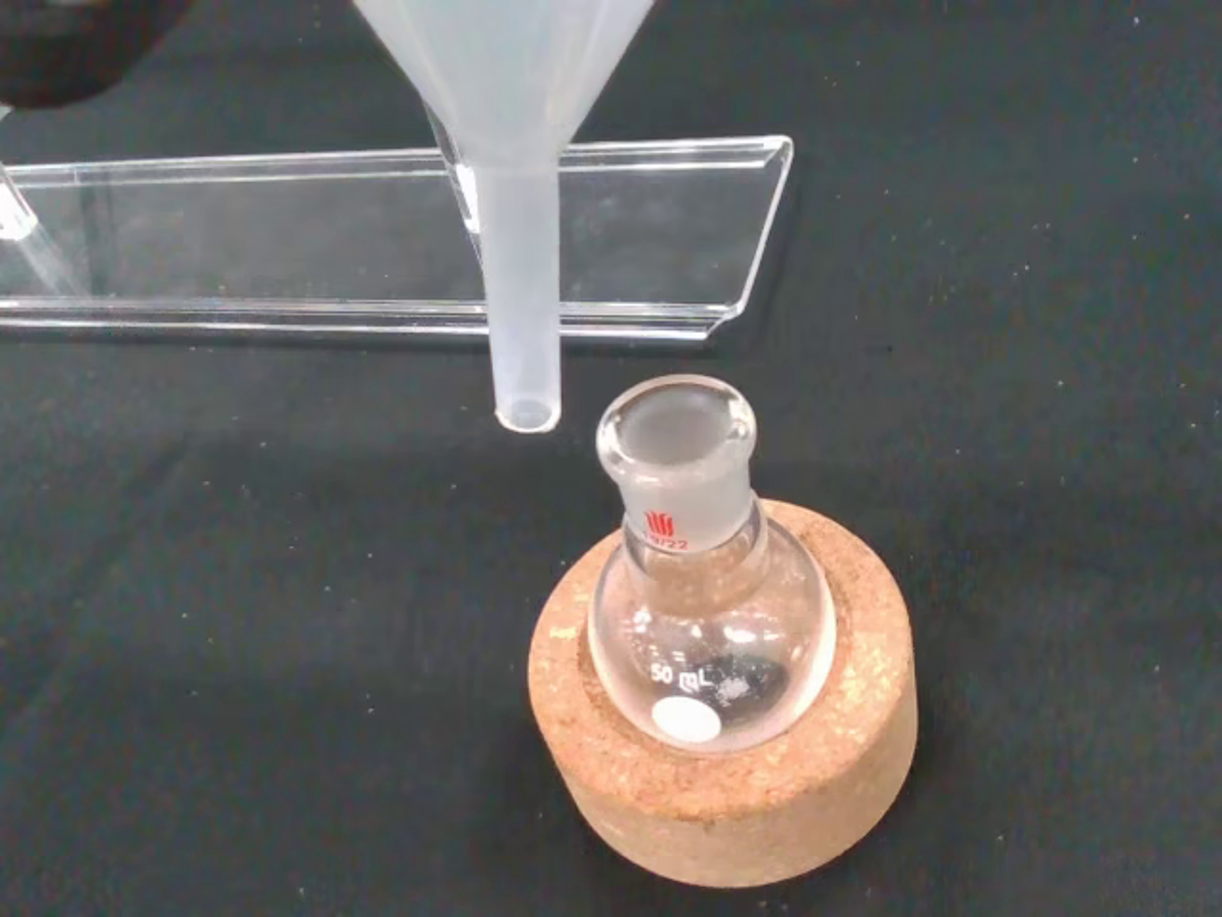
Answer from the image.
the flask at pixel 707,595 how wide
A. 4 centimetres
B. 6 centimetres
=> A
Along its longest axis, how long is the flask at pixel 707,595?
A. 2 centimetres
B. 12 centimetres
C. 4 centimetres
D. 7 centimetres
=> D
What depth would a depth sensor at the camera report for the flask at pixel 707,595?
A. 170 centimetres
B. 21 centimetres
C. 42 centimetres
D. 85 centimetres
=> B
